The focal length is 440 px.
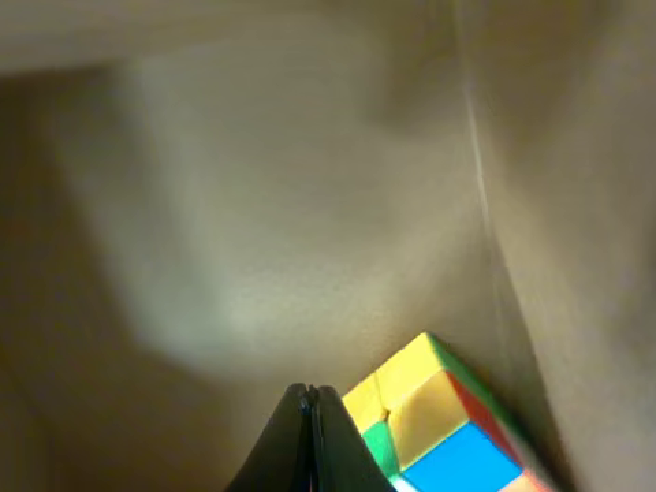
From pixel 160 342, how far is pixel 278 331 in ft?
0.14

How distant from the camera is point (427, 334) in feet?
0.54

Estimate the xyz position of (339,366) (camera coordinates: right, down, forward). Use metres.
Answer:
(0.004, 0.046, 0.169)

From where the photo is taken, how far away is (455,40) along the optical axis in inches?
5.38

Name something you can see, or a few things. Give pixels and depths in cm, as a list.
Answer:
- container (264, 233): 15.2 cm
- cube (440, 424): 12.5 cm

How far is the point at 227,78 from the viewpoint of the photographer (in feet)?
0.45

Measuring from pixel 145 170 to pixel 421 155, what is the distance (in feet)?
0.30

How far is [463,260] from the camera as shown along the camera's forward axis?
6.27 inches

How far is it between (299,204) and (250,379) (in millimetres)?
71

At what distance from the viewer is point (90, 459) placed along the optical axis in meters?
0.18

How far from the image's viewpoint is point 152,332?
0.16 meters

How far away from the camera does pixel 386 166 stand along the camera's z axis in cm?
14.8

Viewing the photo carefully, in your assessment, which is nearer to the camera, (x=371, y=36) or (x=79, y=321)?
(x=371, y=36)

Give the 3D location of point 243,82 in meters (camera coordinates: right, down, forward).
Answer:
(-0.026, -0.051, 0.138)

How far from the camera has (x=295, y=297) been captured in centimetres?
16.0

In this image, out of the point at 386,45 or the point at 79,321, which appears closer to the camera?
the point at 386,45

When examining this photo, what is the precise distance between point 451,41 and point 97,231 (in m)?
0.13
